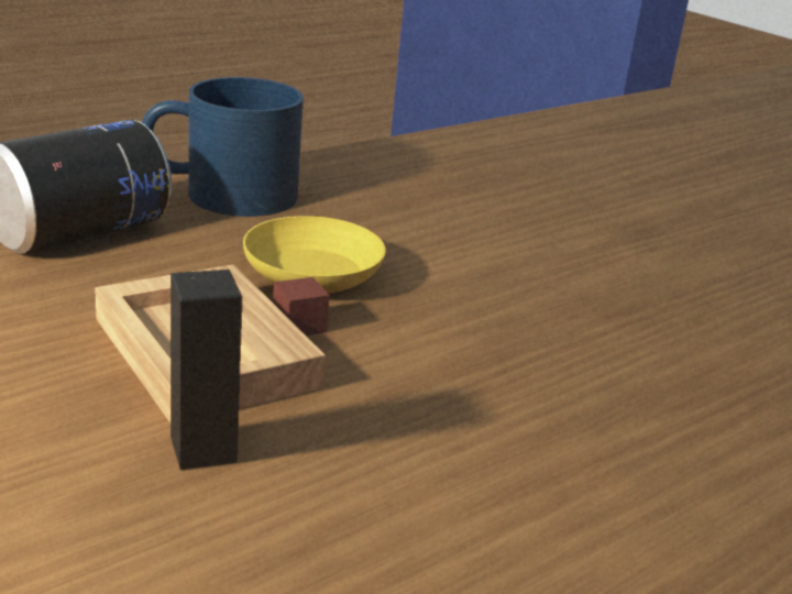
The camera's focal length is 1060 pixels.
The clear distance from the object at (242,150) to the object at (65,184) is 0.027 meters.
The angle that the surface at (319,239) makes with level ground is 45 degrees.
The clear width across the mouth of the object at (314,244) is 0.093 meters.
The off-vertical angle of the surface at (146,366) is 1 degree.
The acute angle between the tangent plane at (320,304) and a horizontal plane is 90 degrees.
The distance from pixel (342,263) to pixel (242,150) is 0.121 meters.
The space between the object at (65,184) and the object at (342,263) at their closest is 0.068 meters.
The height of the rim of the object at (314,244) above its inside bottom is 0.019 meters.
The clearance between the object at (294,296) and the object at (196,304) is 0.106 meters.
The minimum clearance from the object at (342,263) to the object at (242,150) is 0.058 meters.
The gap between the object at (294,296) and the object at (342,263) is 0.005 meters.
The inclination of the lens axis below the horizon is 27 degrees.
